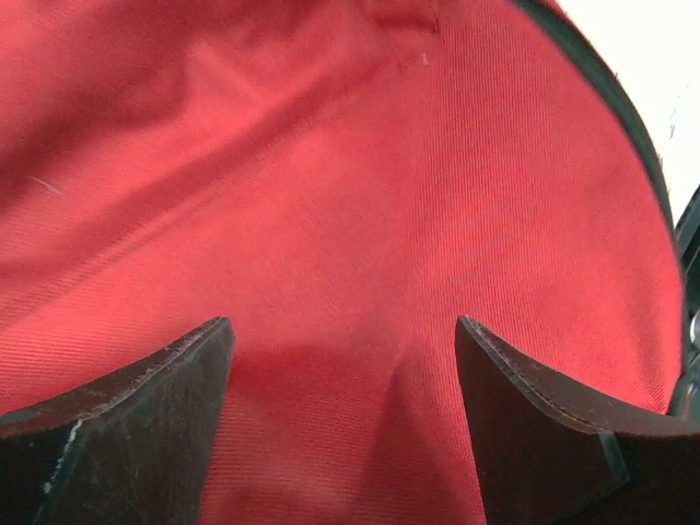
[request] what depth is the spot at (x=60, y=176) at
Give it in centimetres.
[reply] Around 13.8 cm.
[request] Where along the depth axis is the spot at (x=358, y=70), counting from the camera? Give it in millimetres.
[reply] Looks like 176 mm.
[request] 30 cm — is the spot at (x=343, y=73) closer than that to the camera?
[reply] Yes.
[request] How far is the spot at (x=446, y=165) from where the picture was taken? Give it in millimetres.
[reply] 190 mm.
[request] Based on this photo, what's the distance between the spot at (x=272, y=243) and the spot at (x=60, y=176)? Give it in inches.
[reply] It comes to 2.6 in.
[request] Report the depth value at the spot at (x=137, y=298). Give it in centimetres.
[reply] Roughly 15.5 cm from the viewpoint.
